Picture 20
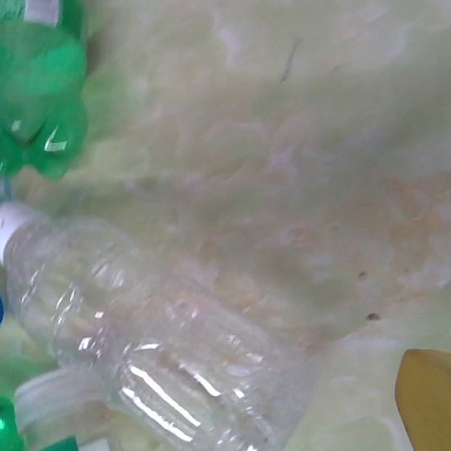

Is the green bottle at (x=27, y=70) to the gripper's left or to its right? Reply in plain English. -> The side of the gripper that the green bottle at (x=27, y=70) is on is the left.
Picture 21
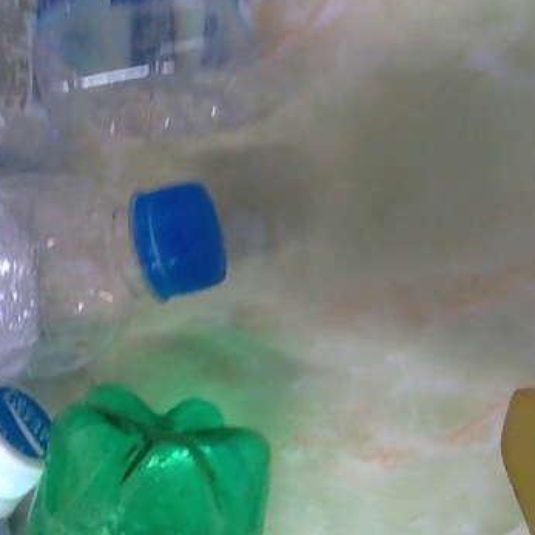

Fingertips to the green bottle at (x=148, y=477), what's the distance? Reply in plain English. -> From the fingertips, the distance to the green bottle at (x=148, y=477) comes to 2.0 inches.
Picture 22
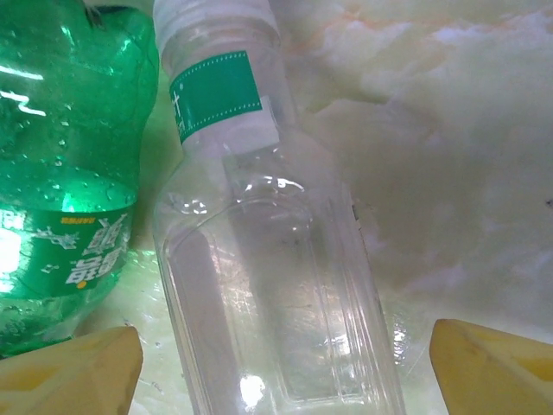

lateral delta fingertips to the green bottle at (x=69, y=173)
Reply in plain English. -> The lateral move that lines the hand up with the green bottle at (x=69, y=173) is 2.7 inches to the left.
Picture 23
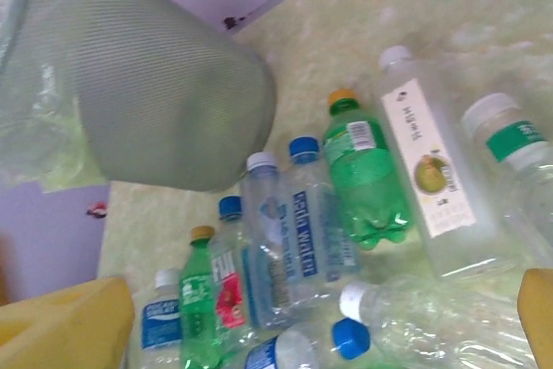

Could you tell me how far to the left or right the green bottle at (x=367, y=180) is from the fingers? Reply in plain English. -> For the fingers to line up with the green bottle at (x=367, y=180), the hand should shift 1.5 inches to the right.
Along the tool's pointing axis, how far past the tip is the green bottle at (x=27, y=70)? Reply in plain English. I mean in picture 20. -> The green bottle at (x=27, y=70) lies ahead of the gripper tips, along the gripper axis, by 6.4 inches.
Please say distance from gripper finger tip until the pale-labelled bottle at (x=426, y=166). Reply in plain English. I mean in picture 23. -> The straight-line distance between the gripper tips and the pale-labelled bottle at (x=426, y=166) is 8.1 inches.
